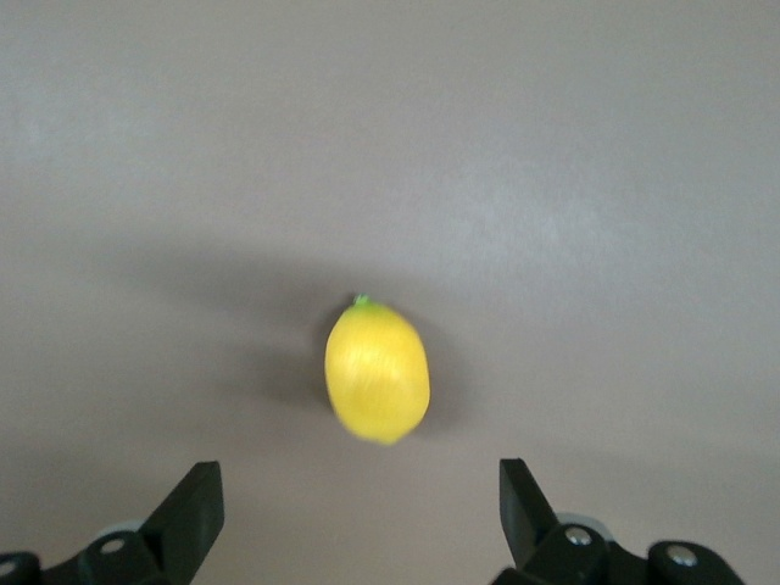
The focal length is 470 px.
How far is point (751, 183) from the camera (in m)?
0.282
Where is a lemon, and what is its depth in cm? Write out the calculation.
Location: (378, 380)
Edges: (377, 302), (377, 441)
Apparent span = 441 - 302 = 139 px
Actual span ≈ 8.2 cm
Depth = focal length * actual span / apparent span = 470 * 8.2 / 139 = 27.7 cm
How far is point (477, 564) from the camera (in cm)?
31.3
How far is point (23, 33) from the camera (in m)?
0.295
